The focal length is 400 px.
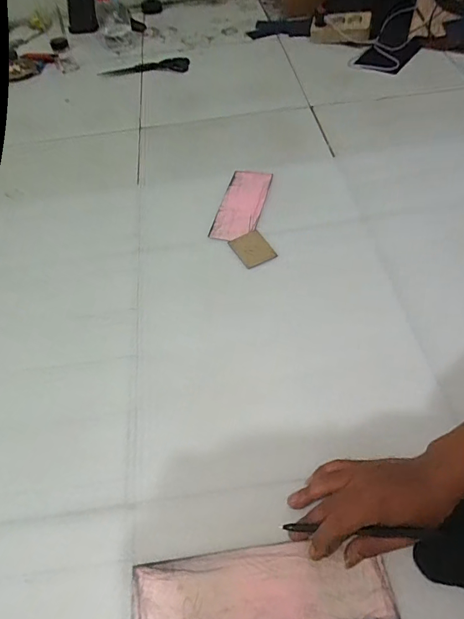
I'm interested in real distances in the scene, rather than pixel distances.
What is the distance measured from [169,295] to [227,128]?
0.45 meters

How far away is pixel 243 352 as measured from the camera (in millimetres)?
548

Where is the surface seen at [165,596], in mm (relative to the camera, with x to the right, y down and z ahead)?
(-65, 283, 393)

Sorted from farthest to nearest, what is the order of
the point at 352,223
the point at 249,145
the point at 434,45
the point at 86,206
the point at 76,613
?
the point at 434,45, the point at 249,145, the point at 86,206, the point at 352,223, the point at 76,613

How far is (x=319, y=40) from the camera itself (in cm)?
103.4

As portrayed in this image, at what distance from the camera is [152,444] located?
0.49 m

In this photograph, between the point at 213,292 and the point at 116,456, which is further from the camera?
the point at 213,292

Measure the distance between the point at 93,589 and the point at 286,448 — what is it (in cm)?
24.9

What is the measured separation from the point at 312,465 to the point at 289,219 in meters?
0.41

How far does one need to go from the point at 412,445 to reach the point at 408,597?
14.8cm

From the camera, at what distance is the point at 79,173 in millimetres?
800

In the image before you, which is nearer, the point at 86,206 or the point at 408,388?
the point at 408,388

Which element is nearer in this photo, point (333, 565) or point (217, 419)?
point (333, 565)

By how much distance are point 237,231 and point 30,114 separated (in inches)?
24.20

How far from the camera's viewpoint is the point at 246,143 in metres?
0.84

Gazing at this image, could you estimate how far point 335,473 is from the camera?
43.0 cm

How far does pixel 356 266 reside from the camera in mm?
635

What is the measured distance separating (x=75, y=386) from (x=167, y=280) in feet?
0.67

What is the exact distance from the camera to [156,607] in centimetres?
38.9

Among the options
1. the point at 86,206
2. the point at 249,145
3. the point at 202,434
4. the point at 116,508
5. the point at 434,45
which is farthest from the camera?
the point at 434,45

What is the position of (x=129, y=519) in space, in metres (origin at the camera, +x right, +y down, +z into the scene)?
(-0.113, 0.233, 0.443)

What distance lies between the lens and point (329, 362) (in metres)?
0.54

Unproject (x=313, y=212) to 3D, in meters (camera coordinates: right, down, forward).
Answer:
(0.140, -0.167, 0.689)
